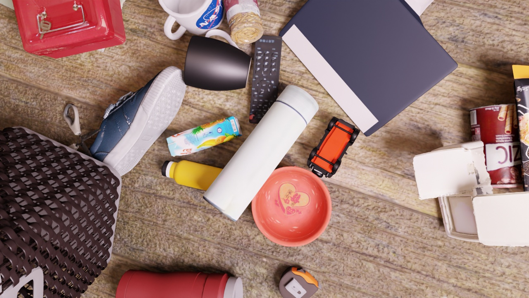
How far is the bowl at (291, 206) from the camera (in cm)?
63.3
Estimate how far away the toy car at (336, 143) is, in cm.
62.1
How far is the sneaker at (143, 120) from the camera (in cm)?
65.6
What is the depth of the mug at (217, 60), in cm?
64.1
